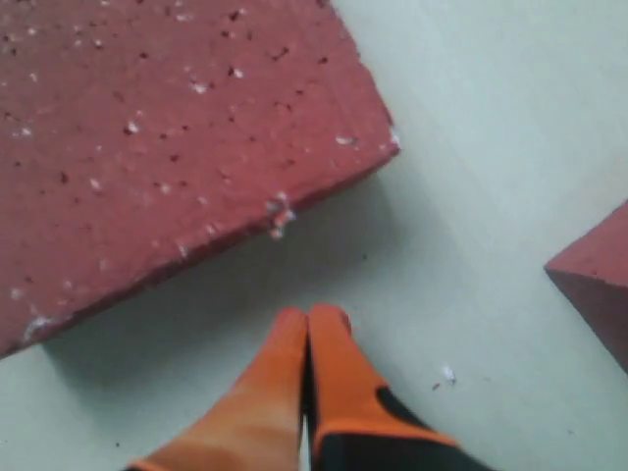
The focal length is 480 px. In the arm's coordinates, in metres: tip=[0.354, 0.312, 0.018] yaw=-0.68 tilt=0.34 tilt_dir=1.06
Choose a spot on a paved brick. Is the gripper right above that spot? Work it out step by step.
Paved brick: pixel (599, 280)
Spot straight below the gripper: (314, 316)
Offset right in the picture ≈ 0.071 m
Offset up in the picture ≈ 0.017 m
Picture right, in the arm's axes = (cos(yaw), sin(yaw)) = (cos(-0.68), sin(-0.68)) = (0.778, -0.629)
Picture up, in the arm's axes = (-sin(yaw), cos(yaw)) = (0.629, 0.778)
Move = offset right * picture right + offset up * picture up = 0.071 * (0.778, -0.629) + 0.017 * (0.629, 0.778) = (0.066, -0.031) m
New position = tip + move = (0.354, 0.312) + (0.066, -0.031) = (0.420, 0.281) m
Length of the move = sqrt(0.066^2 + (-0.031)^2) = 0.073 m
Lined up (within 0.02 m)? 0.073 >= 0.02, so no
